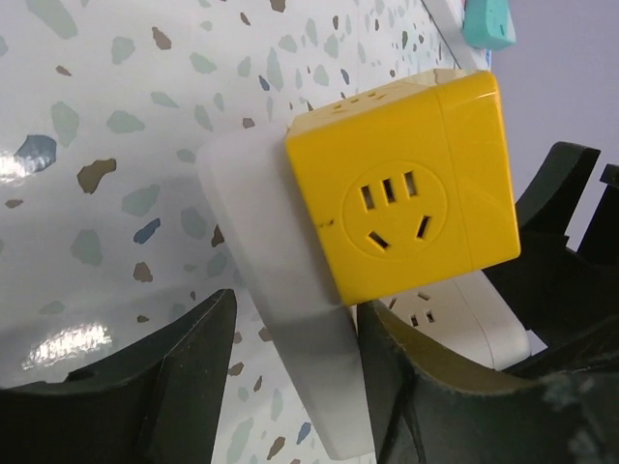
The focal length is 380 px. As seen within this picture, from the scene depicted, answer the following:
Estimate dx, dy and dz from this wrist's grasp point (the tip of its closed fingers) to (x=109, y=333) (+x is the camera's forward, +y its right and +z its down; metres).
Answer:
(0.016, -0.082, 0.019)

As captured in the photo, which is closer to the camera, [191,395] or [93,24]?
[191,395]

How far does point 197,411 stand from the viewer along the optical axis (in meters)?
0.10

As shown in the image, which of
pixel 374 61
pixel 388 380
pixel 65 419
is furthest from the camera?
pixel 374 61

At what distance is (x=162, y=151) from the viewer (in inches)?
7.24

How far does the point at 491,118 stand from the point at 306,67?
21.1cm

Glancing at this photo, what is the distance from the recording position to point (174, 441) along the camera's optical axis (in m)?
0.08

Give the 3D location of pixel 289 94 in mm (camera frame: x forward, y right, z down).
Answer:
(263, -18, -99)

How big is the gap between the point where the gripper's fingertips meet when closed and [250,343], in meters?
0.10

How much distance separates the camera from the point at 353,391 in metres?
0.14

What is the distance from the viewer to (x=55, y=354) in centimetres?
14.7

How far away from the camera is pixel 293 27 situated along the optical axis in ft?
0.87

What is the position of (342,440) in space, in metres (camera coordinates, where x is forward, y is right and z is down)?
(0.149, 0.011, 0.081)

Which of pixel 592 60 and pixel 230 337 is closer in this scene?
pixel 230 337

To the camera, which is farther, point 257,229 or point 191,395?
point 257,229

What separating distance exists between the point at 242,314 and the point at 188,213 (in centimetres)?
7.2

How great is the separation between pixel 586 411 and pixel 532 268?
18.1 cm

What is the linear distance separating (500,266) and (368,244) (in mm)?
109

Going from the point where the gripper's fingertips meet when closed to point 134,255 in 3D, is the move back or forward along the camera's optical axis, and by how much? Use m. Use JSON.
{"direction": "forward", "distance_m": 0.025}

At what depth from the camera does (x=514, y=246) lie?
10.9 cm

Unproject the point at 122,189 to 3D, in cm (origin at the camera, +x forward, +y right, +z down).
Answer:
(16.8, -8.7, -2.0)

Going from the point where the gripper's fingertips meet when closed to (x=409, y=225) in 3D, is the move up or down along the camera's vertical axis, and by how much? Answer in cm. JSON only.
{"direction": "up", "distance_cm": 2.7}

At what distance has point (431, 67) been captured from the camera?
50.8 cm

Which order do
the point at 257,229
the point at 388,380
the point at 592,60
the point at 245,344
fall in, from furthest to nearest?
the point at 592,60 > the point at 245,344 > the point at 257,229 > the point at 388,380

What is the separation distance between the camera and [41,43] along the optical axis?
14.1 centimetres

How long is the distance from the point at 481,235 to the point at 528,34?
81.2cm

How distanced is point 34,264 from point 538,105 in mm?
827
